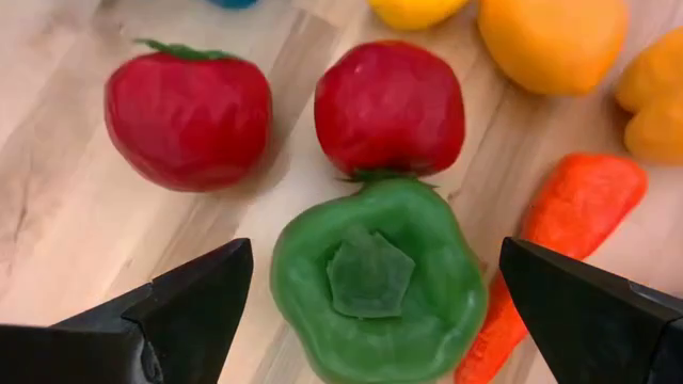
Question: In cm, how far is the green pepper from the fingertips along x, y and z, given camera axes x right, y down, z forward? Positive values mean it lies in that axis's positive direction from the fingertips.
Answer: [0.1, 1.2, 0.5]

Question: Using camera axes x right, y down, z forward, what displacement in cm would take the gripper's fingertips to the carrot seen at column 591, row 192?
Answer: [10.5, -2.1, 5.0]

